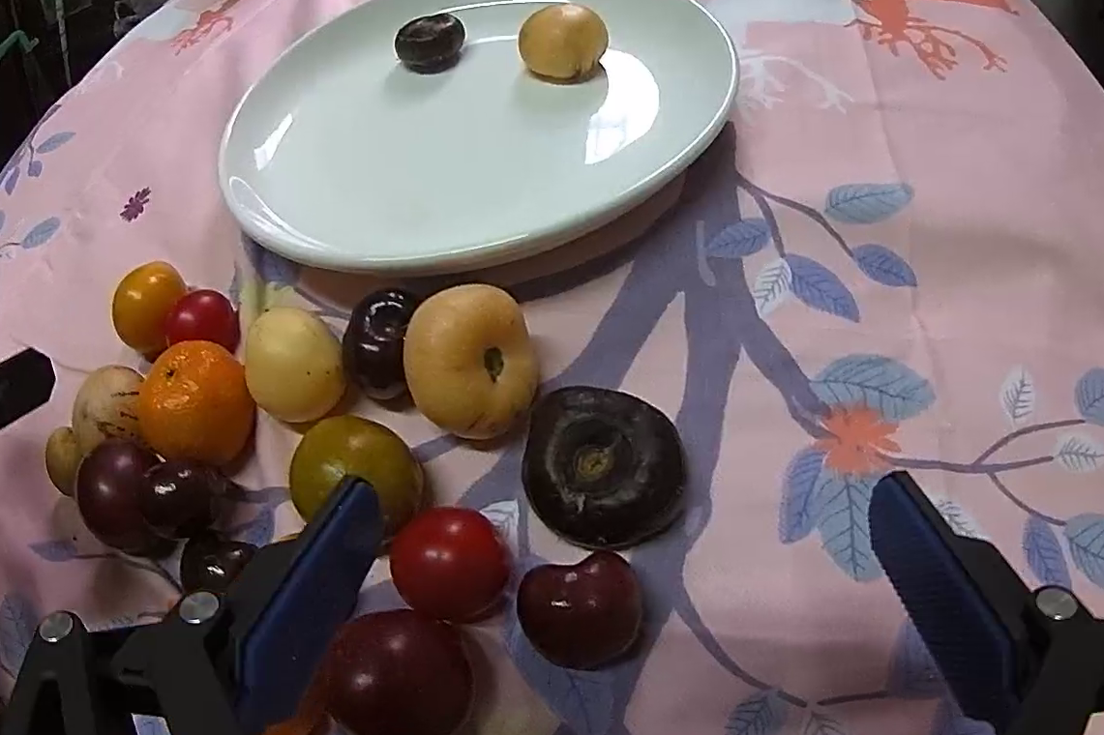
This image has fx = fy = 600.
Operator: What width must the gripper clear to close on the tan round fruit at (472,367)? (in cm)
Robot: I'd say 4.0 cm.
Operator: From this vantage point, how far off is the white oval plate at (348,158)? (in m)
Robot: It's about 0.262 m away.
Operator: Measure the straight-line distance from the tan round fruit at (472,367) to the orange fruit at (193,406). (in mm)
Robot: Just about 99 mm.
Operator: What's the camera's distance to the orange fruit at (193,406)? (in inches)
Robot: 6.0 in from the camera.
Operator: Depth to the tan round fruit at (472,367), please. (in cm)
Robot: 16.4 cm or so.
